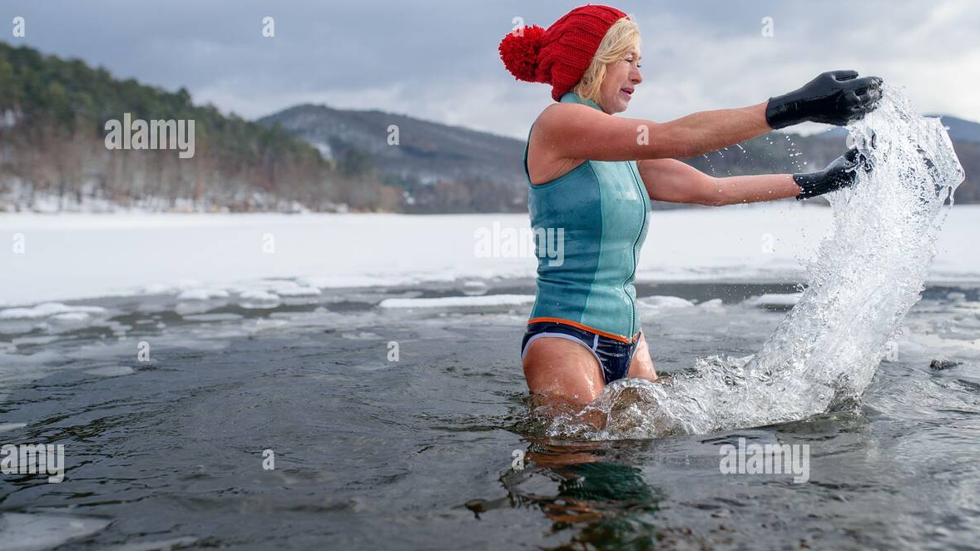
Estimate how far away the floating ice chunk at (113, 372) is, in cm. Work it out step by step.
Edge pixels: (85, 371), (135, 371)
Physical size ≈ 30.0 cm
Size in the image = 135 − 85 = 50 px
Focal length ≈ 780 px
Depth = focal length × physical size / size in the image = 780 × 30.0 / 50 = 468.0 cm
